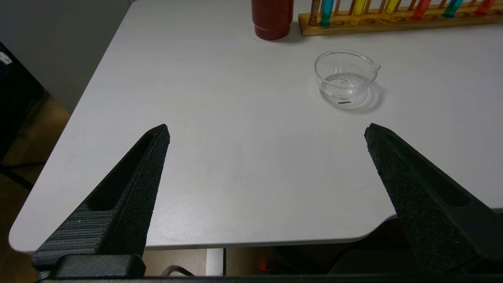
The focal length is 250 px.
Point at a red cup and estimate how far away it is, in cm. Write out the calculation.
Pixel: (276, 26)
Opposite edges: (252, 20), (292, 20)
Size in the image = 292 − 252 = 40 px
True size ≈ 7.3 cm
Distance = focal length × true size / size in the image = 250 × 7.3 / 40 = 45.6 cm
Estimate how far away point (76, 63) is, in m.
0.824
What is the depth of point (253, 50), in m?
0.459
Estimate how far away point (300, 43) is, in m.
0.462
